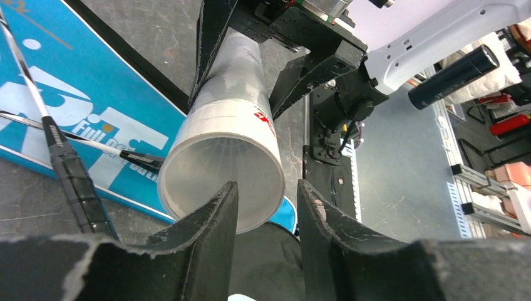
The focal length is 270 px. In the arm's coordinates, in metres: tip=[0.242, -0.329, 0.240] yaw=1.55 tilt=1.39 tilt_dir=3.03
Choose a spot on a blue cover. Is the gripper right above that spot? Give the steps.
Blue cover: pixel (108, 106)
Where the gripper would land: (266, 185)
Gap right in the picture ≈ -0.119 m
Gap up in the picture ≈ 0.158 m
Picture right, in the arm's axes = (cos(yaw), sin(yaw)) = (cos(1.55), sin(1.55)) = (0.021, 1.000)
Picture up, in the arm's axes = (-sin(yaw), cos(yaw)) = (-1.000, 0.021)
Move = gap right × picture right + gap up × picture up = -0.119 × (0.021, 1.000) + 0.158 × (-1.000, 0.021) = (-0.160, -0.116) m
New position = tip + move = (0.242, -0.329) + (-0.160, -0.116) = (0.082, -0.445) m
Distance to move = √((-0.160)² + (-0.116)²) = 0.198 m
Lined up (within 0.02 m)? 0.198 ≥ 0.02, so no
